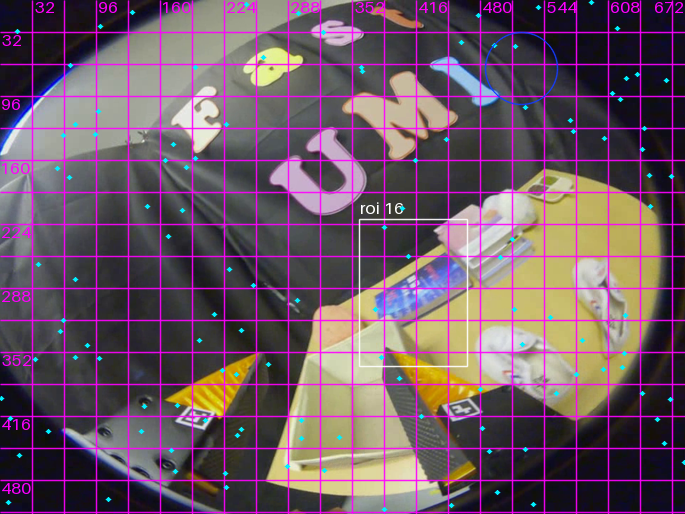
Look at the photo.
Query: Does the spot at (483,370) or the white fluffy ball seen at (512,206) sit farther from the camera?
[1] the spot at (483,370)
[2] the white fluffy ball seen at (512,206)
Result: [2]
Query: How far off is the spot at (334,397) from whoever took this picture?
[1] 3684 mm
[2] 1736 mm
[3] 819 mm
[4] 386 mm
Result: [4]
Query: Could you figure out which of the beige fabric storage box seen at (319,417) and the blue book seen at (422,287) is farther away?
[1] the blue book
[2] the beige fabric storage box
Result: [1]
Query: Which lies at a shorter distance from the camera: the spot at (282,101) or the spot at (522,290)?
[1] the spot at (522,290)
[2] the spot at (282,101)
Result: [1]
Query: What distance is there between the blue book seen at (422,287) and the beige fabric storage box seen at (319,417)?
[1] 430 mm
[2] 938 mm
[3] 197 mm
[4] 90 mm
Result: [1]
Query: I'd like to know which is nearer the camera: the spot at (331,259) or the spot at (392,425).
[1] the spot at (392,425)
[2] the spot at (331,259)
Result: [1]
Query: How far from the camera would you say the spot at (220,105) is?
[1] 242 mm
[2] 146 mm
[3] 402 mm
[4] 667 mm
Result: [4]
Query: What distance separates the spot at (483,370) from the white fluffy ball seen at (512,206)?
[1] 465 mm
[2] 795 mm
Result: [1]
